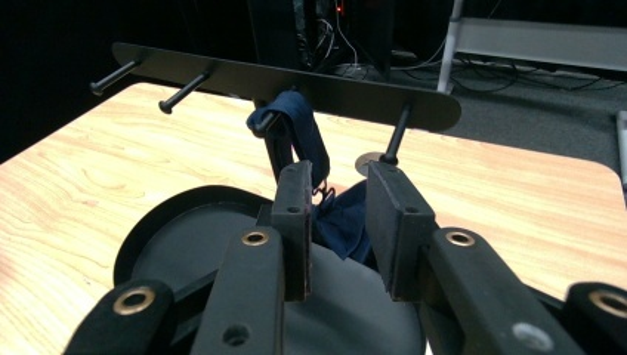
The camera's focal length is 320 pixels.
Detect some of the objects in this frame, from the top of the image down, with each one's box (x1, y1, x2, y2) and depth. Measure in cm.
black hook rack stand: [92, 43, 461, 132]; 17.0 cm
dark blue fabric strap: [247, 90, 330, 188]; 17.6 cm

